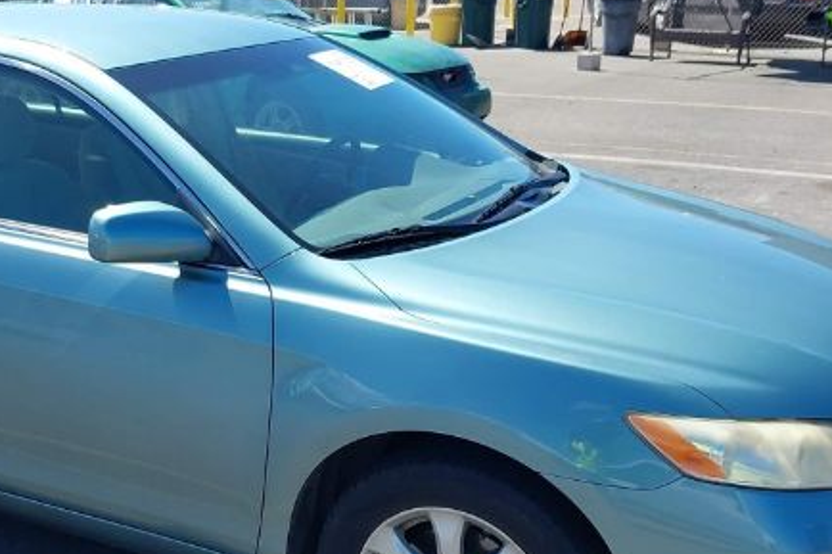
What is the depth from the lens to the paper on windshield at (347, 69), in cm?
432.4
